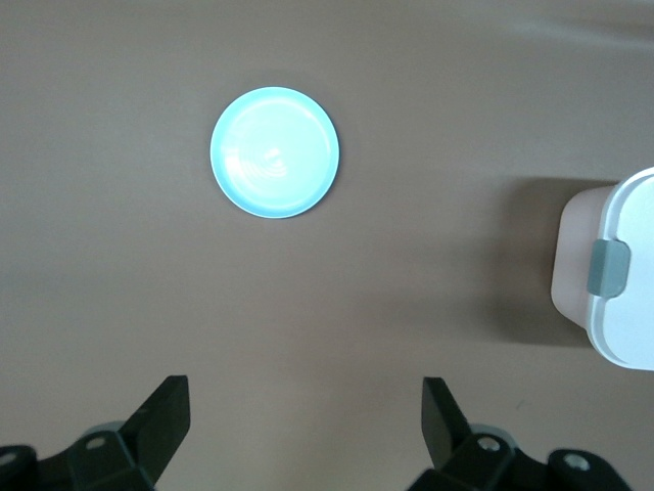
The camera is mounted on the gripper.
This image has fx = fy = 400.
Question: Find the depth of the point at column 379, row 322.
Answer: ~61.8 cm.

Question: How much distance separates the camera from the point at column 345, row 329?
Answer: ~61.9 cm.

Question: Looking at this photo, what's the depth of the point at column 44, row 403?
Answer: ~64.0 cm.

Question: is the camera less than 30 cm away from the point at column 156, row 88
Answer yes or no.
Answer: No.

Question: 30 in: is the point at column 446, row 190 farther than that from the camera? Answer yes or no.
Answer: No.

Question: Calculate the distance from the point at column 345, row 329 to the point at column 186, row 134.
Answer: ~38.1 cm.

